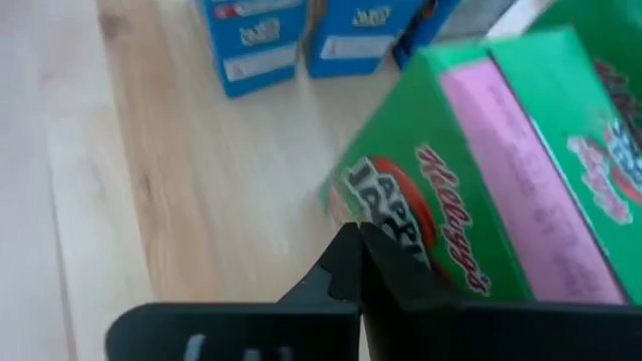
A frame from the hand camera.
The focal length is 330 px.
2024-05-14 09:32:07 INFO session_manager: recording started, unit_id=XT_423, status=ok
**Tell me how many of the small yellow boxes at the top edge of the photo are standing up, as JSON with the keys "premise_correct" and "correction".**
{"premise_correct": false, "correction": "The small boxes at the top edge are blue, not yellow."}

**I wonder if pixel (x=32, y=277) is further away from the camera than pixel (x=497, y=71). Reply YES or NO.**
YES.

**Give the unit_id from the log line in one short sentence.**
The unit_id is XT_423.

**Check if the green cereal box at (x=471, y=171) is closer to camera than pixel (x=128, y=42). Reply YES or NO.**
YES.

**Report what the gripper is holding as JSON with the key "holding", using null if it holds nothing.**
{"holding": null}

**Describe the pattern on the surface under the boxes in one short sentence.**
It has a wood pattern with lighter and darker tan planks.

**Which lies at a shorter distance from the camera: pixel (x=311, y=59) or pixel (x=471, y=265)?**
Pixel (x=471, y=265).

